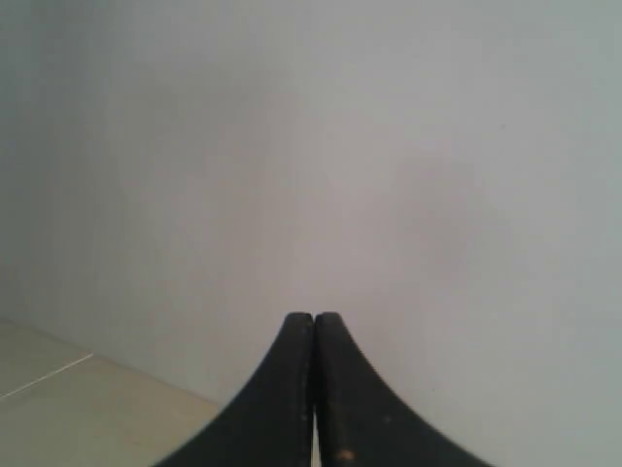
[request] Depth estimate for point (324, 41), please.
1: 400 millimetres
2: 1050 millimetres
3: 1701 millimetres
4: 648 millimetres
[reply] 4: 648 millimetres
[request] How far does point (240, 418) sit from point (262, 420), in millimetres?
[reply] 3 millimetres
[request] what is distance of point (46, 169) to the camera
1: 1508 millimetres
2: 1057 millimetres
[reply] 2: 1057 millimetres
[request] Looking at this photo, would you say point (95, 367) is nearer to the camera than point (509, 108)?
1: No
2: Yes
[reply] 1: No
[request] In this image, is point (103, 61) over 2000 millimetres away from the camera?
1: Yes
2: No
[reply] 2: No
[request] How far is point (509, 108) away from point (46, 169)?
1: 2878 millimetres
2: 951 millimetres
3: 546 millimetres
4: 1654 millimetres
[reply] 2: 951 millimetres
